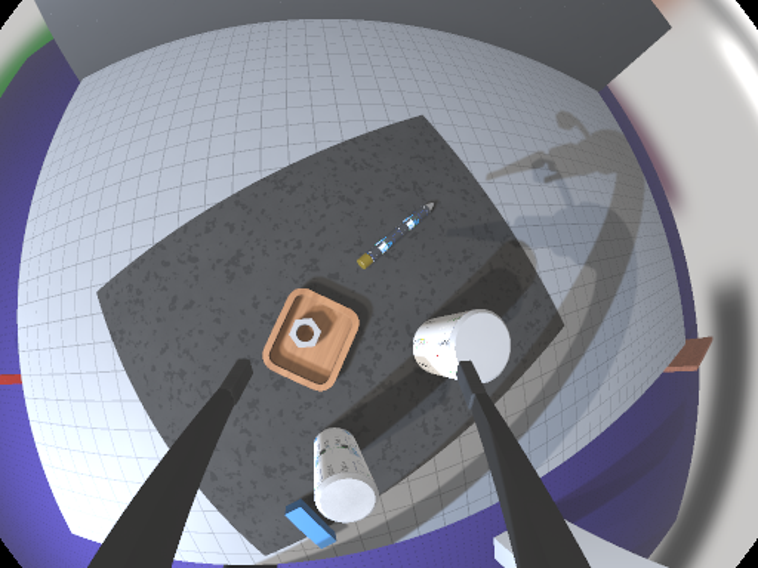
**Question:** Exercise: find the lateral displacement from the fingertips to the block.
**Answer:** 74 millimeters left

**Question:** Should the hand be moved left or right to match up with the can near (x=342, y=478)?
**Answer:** Left

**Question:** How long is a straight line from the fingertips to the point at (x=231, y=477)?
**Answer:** Around 314 millimeters

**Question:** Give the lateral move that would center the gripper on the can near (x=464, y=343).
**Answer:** 92 millimeters right

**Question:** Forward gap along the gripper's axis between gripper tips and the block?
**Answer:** Around 41 millimeters

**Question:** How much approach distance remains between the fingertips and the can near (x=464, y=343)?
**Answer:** Around 122 millimeters

